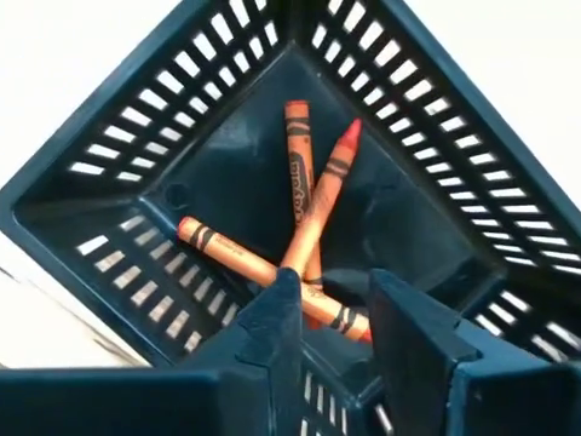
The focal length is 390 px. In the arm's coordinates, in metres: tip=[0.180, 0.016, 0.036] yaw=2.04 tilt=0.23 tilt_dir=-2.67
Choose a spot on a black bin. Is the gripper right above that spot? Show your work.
Black bin: pixel (455, 216)
Going straight down, the gripper lands at: (329, 249)
Offset right in the image ≈ 0.049 m
Offset up in the image ≈ 0.013 m
Image right, in the arm's axes = (cos(yaw), sin(yaw)) = (cos(2.04), sin(2.04)) = (-0.452, 0.892)
Image up, in the arm's axes = (-sin(yaw), cos(yaw)) = (-0.892, -0.452)
Move = offset right · image right + offset up · image up = 0.049 · (-0.452, 0.892) + 0.013 · (-0.892, -0.452) = (-0.034, 0.038) m
New position = tip + move = (0.180, 0.016) + (-0.034, 0.038) = (0.146, 0.054) m
Distance to move = √((-0.034)² + 0.038²) = 0.051 m
Lined up (within 0.02 m)? 0.051 ≥ 0.02, so no
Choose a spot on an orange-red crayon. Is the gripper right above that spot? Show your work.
Orange-red crayon: pixel (334, 315)
Going straight down, the gripper lands at: (329, 249)
Offset right in the image ≈ 0.001 m
Offset up in the image ≈ -0.021 m
Image right, in the arm's axes = (cos(yaw), sin(yaw)) = (cos(2.04), sin(2.04)) = (-0.452, 0.892)
Image up, in the arm's axes = (-sin(yaw), cos(yaw)) = (-0.892, -0.452)
Move = offset right · image right + offset up · image up = 0.001 · (-0.452, 0.892) + (-0.021) · (-0.892, -0.452) = (0.018, 0.010) m
New position = tip + move = (0.180, 0.016) + (0.018, 0.010) = (0.198, 0.026) m
Distance to move = √(0.018² + 0.010²) = 0.021 m
Lined up (within 0.02 m)? 0.021 ≥ 0.02, so no
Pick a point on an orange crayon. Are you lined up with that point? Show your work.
Orange crayon: pixel (297, 108)
Going straight down, the gripper lands at: (329, 249)
Offset right in the image ≈ -0.013 m
Offset up in the image ≈ 0.052 m
Image right, in the arm's axes = (cos(yaw), sin(yaw)) = (cos(2.04), sin(2.04)) = (-0.452, 0.892)
Image up, in the arm's axes = (-sin(yaw), cos(yaw)) = (-0.892, -0.452)
Move = offset right · image right + offset up · image up = -0.013 · (-0.452, 0.892) + 0.052 · (-0.892, -0.452) = (-0.041, -0.035) m
New position = tip + move = (0.180, 0.016) + (-0.041, -0.035) = (0.139, -0.019) m
Distance to move = √((-0.041)² + (-0.035)²) = 0.054 m
Lined up (within 0.02 m)? 0.054 ≥ 0.02, so no
